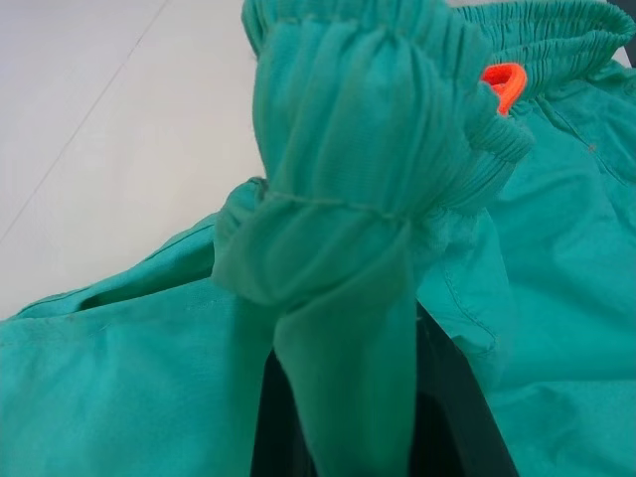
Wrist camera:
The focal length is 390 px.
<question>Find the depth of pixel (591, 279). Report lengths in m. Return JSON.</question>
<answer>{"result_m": 0.13}</answer>
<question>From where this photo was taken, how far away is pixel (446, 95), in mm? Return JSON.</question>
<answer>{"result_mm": 64}</answer>
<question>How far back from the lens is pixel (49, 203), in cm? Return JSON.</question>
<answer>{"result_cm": 26}</answer>
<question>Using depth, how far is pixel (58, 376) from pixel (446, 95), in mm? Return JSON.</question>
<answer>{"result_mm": 152}</answer>
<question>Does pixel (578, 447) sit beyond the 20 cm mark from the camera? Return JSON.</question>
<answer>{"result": false}</answer>
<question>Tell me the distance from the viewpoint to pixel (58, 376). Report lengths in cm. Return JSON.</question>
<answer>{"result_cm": 14}</answer>
